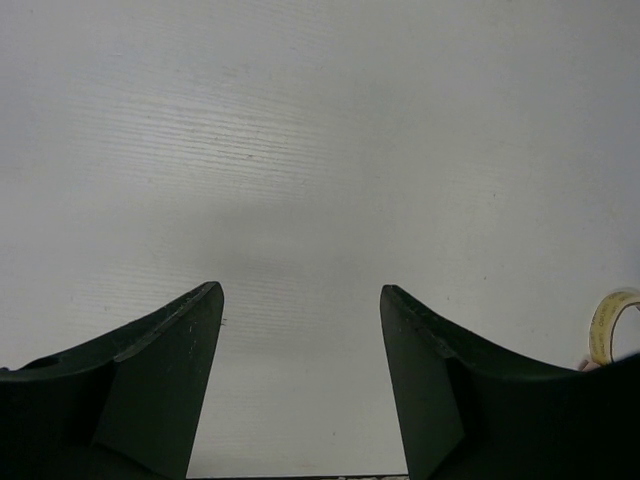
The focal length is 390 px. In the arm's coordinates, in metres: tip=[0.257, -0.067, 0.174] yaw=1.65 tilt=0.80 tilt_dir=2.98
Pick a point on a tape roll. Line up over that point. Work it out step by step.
Tape roll: at (616, 302)
Where the gripper would land: (261, 245)
Offset right in the image ≈ 0.337 m
Offset up in the image ≈ -0.062 m
Image right, in the arm's axes = (cos(yaw), sin(yaw)) = (cos(1.65), sin(1.65)) = (-0.079, 0.997)
Image up, in the arm's axes = (-sin(yaw), cos(yaw)) = (-0.997, -0.079)
Move = offset right * image right + offset up * image up = 0.337 * (-0.079, 0.997) + (-0.062) * (-0.997, -0.079) = (0.035, 0.341) m
New position = tip + move = (0.257, -0.067) + (0.035, 0.341) = (0.292, 0.274) m
Length of the move = sqrt(0.035^2 + 0.341^2) = 0.343 m
Lined up before the move (within 0.02 m)? 0.343 >= 0.02, so no
